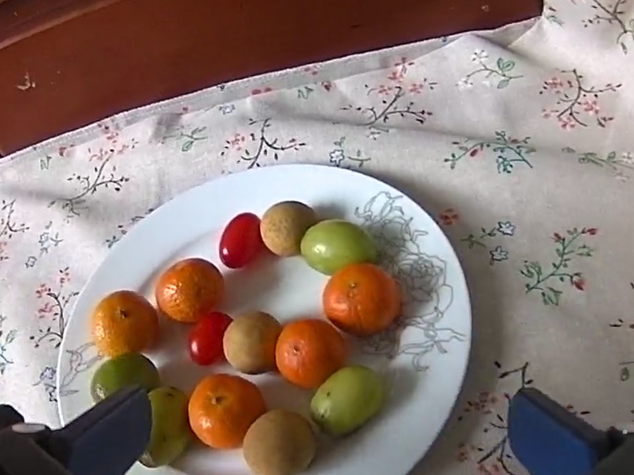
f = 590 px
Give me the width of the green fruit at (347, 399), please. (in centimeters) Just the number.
3.1
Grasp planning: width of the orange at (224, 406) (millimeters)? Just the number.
29
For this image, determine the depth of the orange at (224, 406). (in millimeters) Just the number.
235
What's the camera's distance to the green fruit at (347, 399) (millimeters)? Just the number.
230
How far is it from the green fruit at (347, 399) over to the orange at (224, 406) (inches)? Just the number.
2.0
